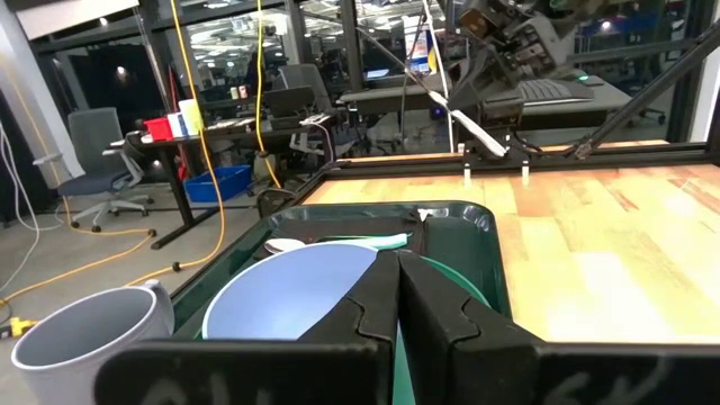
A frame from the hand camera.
how far apart point (164, 25) and point (281, 299)
(Unit: millimetres)

4028 mm.

Tell me the distance between the camera and point (281, 299). (Unit: millimetres)

327 mm.

I'm trying to figure out how much farther back point (164, 25) is than point (483, 308). Any idea, in millimetres?

3364 mm.

I'd like the distance from the camera to point (507, 192). (Unit: millimetres)

647 mm.

From this vantage point, how far off is point (621, 195), in millimetres?

577 mm.

What's the z-distance of point (41, 219) from the camera, in millimetres?

3679 mm.

what is distance of point (564, 338) to the camera
(Unit: millimetres)

314 mm.

